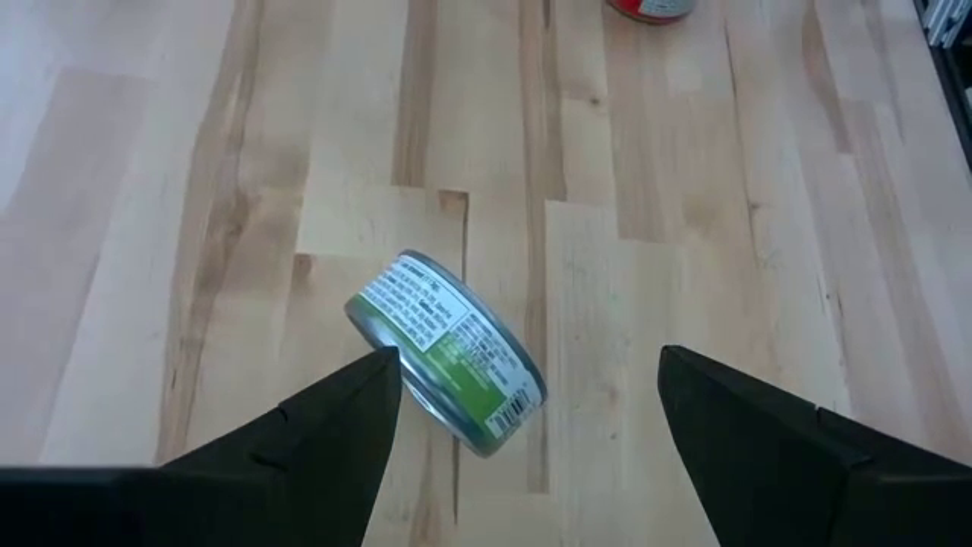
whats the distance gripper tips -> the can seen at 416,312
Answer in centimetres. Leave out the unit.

6.9

